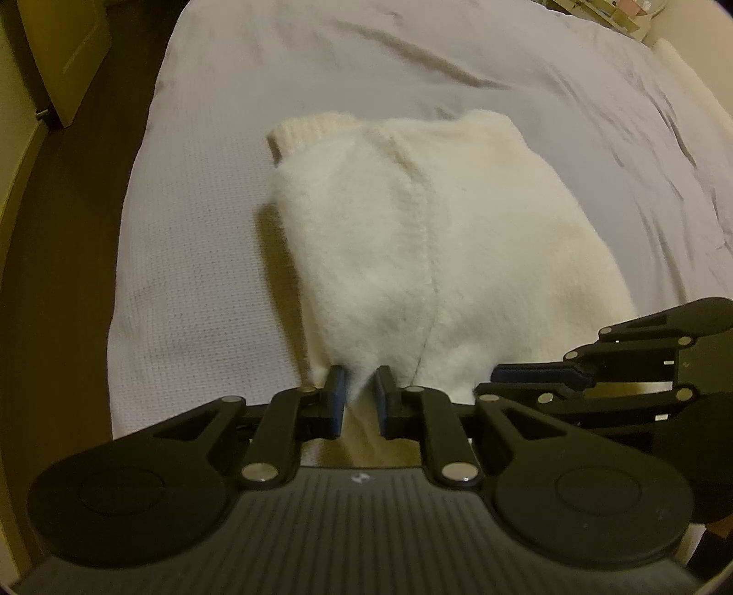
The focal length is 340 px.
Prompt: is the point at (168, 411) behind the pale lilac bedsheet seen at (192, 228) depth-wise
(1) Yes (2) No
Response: 2

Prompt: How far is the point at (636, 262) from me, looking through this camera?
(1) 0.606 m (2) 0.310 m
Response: 2

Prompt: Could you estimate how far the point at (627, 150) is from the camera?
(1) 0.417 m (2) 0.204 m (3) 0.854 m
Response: 1

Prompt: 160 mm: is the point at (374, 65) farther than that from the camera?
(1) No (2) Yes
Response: 2

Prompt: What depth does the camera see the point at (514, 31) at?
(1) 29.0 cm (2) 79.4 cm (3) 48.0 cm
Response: 3

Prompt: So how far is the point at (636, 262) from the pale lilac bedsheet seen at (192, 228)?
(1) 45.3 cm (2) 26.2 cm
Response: 1

